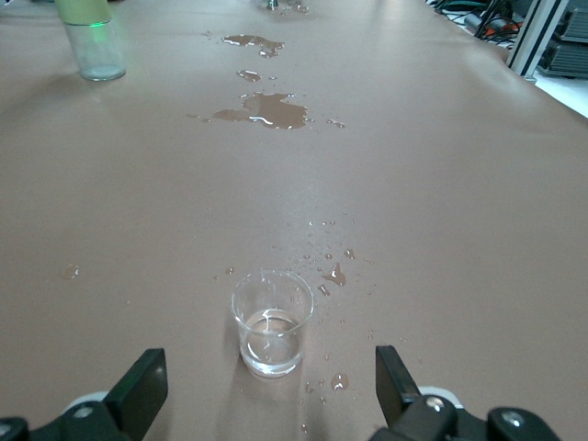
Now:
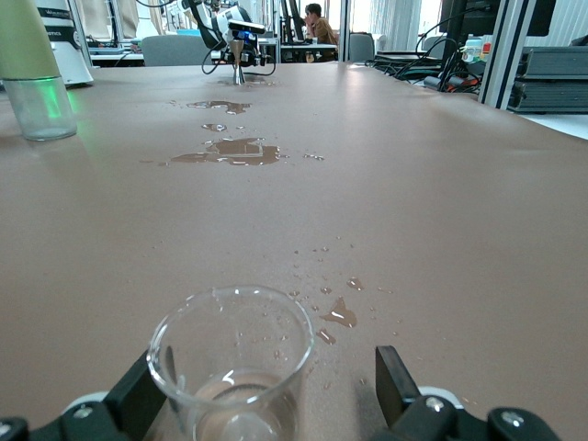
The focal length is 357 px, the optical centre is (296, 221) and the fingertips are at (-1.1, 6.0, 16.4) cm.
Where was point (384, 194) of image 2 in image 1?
[390, 172]
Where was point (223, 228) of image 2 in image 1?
[258, 195]
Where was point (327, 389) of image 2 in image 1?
[321, 323]
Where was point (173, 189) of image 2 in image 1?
[216, 150]
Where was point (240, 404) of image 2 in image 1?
[273, 335]
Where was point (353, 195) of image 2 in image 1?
[363, 171]
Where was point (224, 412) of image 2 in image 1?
[262, 336]
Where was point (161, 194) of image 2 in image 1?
[207, 155]
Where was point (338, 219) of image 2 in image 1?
[347, 194]
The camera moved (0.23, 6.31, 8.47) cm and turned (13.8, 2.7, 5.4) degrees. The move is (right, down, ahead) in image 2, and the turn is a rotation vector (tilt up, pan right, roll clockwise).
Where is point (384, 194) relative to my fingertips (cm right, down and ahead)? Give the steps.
Match in image 1: (390, 172)
Lens distortion: small
Corrected for the turn = (390, 172) rotated by (-13.8, -2.7, -5.4) degrees = (371, 251)
Shift in y = 251 - 194 = 57 px
Pixels from centre = 251 - 221 = 30 px
Depth = (focal length · move down - pixels from centre · move ahead) / shift = (357 · 6.31 - 30 · 8.47) / 57 = (2252.67 - 254.1) / 57 = 1998.57 / 57 = 35.1 cm
Right of the camera = (x - centre x) · depth / focal length = (384 - 296) · 35.1 / 357 = 8.7 cm
Down from the camera = (y - centre y) · depth / focal length = (194 - 221) · 35.1 / 357 = -2.7 cm
From the fingertips = (right, down, depth) - fingertips = (8.7, -2.7, 35.1) - (-1.1, 6.0, 16.4) = (9.8, -8.7, 18.7) cm
Between the fingers? no
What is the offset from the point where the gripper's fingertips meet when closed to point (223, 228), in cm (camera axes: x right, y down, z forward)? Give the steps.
Match in image 1: (258, 195)
Lens distortion: small
Corrected for the turn = (258, 195) rotated by (-13.8, -2.7, -5.4) degrees = (242, 286)
Shift in y = 286 - 228 = 58 px
Pixels from centre = 286 - 221 = 65 px
Depth = (focal length · move down - pixels from centre · move ahead) / shift = (357 · 6.31 - 65 · 8.47) / 58 = (2252.67 - 550.55) / 58 = 1702.12 / 58 = 29.3 cm
Right of the camera = (x - centre x) · depth / focal length = (223 - 296) · 29.3 / 357 = -6.0 cm
Down from the camera = (y - centre y) · depth / focal length = (228 - 221) · 29.3 / 357 = 0.6 cm
From the fingertips = (right, down, depth) - fingertips = (-6.0, 0.6, 29.3) - (-1.1, 6.0, 16.4) = (-4.9, -5.4, 12.9) cm
Between the fingers? no
